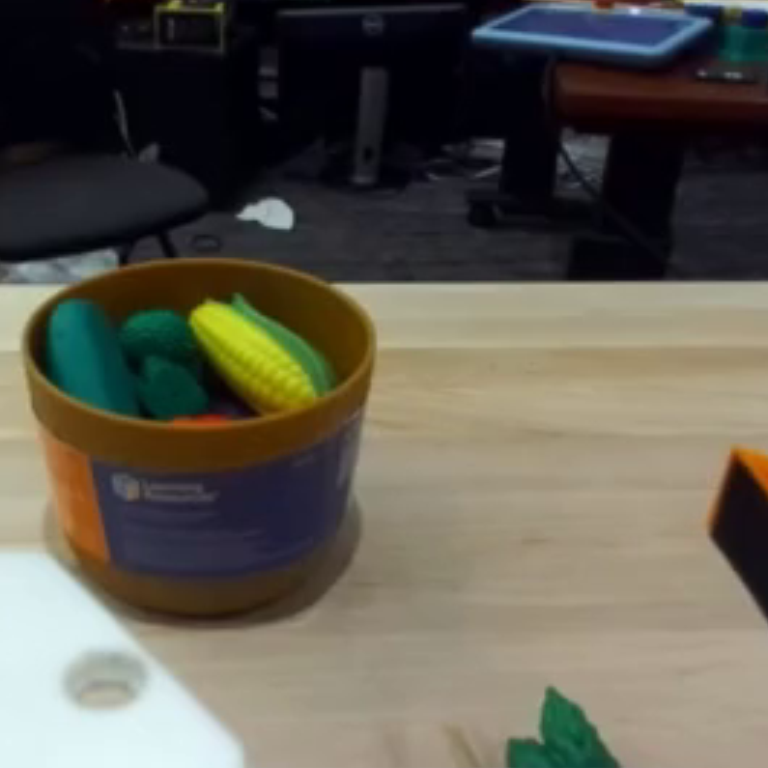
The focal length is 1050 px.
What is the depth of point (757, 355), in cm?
59.8
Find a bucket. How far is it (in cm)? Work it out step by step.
Location: (201, 505)
Opposite edges: (42, 437), (357, 437)
Span in the image = 357 - 42 = 315 px
True span: about 11.8 cm
Distance from the camera = focal length * true span / span in the image = 1050 * 11.8 / 315 = 39.3 cm
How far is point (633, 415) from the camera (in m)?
0.544
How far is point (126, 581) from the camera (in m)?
0.410
